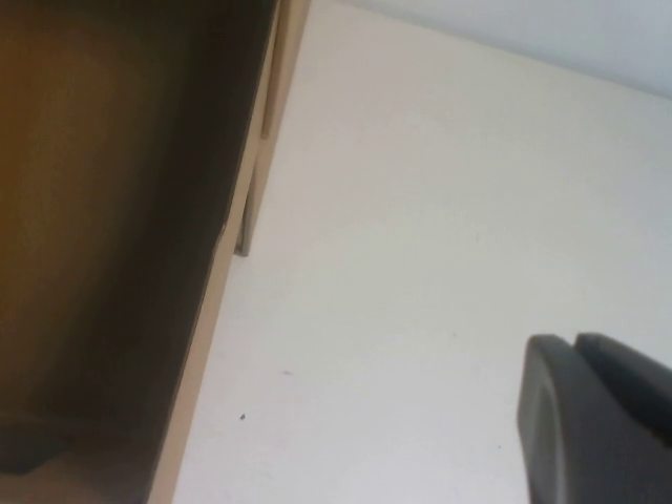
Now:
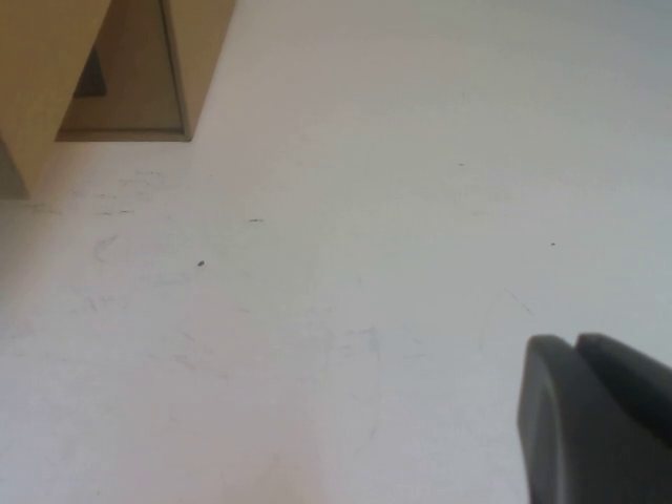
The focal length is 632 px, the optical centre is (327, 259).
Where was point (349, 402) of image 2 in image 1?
out of view
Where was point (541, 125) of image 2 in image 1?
[537, 302]
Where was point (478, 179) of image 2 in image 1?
[473, 361]
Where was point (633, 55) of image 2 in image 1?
[640, 217]
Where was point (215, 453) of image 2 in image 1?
out of view
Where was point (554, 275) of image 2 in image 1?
[503, 484]
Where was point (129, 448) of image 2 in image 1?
out of view
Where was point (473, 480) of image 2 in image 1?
out of view
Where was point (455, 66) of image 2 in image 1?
[486, 200]
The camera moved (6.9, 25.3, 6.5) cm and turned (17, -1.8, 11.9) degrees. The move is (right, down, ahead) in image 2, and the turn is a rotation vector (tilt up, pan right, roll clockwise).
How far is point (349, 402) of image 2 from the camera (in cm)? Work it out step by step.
In image 1: out of view, so can't triangulate
Depth by eye ~ 27.2 cm
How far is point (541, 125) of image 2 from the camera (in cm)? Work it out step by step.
In image 1: (537, 302)
Lens distortion: small
With the camera's turn undone = (537, 302) rotated by (-17, 1.8, -11.9) degrees = (597, 449)
Parallax in y = 449 - 125 = 324 px
Pixels from centre = 449 - 259 = 190 px
Depth = (focal length * move down - pixels from centre * move ahead) / parallax = (632 * 25.3 - 190 * 6.5) / 324 = (15989.6 - 1235) / 324 = 14754.6 / 324 = 45.5 cm
